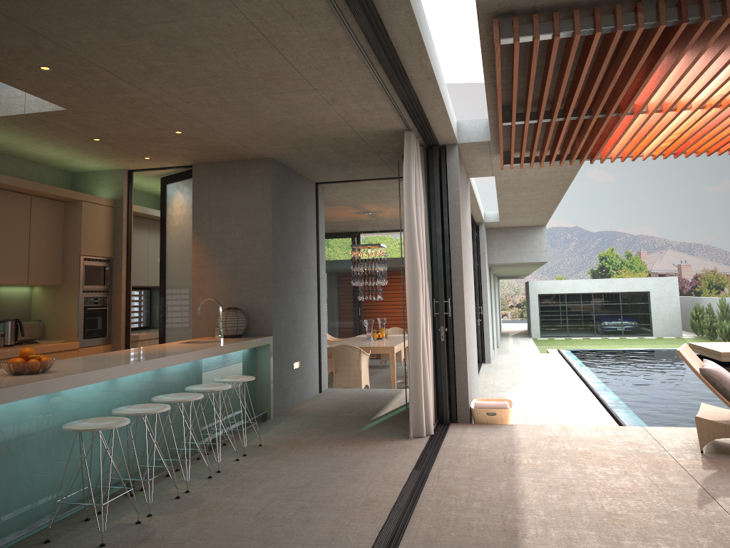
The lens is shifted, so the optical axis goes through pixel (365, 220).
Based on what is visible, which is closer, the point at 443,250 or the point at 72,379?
the point at 72,379

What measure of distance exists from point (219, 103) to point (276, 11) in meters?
1.84

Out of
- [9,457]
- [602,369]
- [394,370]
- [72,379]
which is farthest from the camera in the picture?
[602,369]

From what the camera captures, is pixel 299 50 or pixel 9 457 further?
pixel 299 50

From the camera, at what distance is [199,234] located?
7.44 m

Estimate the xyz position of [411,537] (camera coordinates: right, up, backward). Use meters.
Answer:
(0.26, -1.77, -3.53)

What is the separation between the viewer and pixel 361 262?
12.5 m

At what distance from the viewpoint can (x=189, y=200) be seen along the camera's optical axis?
7.84 meters

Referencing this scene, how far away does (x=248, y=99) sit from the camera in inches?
203

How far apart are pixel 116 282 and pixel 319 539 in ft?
16.6

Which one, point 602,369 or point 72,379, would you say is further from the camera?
point 602,369

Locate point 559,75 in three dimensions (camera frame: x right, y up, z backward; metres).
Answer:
(1.40, 1.04, -4.51)

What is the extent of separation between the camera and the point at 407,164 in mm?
6199

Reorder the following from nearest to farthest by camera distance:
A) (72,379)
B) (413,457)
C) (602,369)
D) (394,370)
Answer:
(72,379)
(413,457)
(394,370)
(602,369)

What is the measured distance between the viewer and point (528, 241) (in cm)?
1599

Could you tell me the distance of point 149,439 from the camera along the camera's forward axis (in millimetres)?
4900

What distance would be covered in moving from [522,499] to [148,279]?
20.6ft

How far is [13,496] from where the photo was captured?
355cm

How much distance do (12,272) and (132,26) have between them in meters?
3.82

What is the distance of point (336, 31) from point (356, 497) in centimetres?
302

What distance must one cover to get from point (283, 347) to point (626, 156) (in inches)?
175

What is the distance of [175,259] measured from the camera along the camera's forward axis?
314 inches

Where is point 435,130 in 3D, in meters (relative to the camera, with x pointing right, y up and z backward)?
(0.71, 0.90, -6.33)
